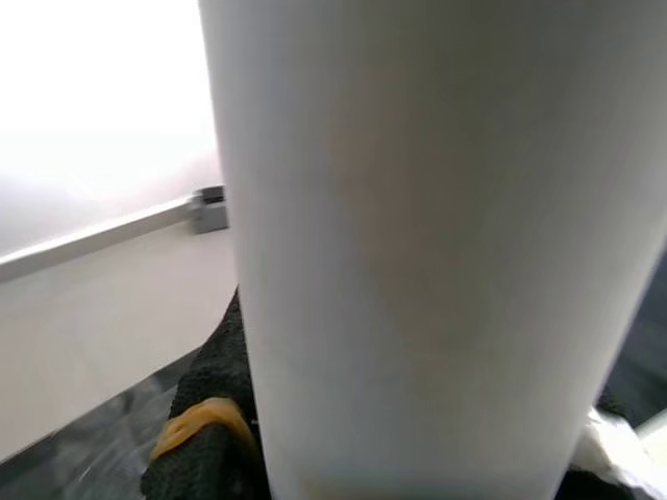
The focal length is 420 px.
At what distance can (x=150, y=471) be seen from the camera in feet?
0.202

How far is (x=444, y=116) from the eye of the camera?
0.135 feet

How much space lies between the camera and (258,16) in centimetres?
4.5

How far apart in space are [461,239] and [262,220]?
24mm

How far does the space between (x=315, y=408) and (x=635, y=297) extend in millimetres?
46

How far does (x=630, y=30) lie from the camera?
0.131 ft

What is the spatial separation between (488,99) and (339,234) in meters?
0.021

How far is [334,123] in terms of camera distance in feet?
0.143

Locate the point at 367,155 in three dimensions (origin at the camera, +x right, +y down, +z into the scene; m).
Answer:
(0.004, -0.010, 0.043)

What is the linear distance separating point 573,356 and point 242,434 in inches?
1.91

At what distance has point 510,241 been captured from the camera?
0.045 meters

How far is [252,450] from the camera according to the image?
0.211 feet

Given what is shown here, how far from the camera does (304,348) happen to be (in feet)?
0.183

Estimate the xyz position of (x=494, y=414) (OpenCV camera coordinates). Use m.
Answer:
(0.022, 0.022, 0.056)

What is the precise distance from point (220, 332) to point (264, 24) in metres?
0.053

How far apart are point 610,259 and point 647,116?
0.052 feet

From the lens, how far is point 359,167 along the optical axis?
44 millimetres

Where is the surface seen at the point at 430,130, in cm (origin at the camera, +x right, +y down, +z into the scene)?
(1.0, -1.2, 4.2)
